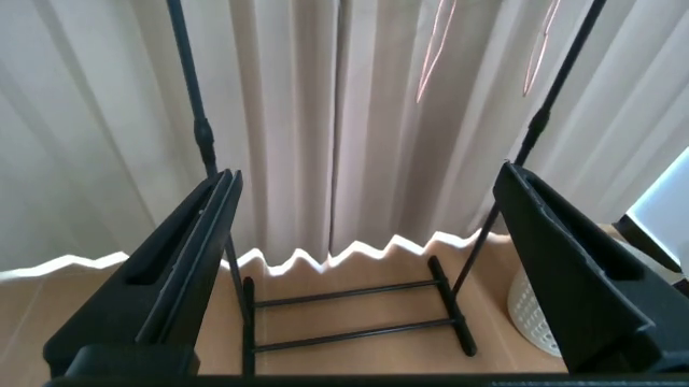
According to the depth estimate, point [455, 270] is 1.49 m from the camera.
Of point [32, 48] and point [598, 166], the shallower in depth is point [32, 48].
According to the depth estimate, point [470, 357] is 1.23 m from the camera.
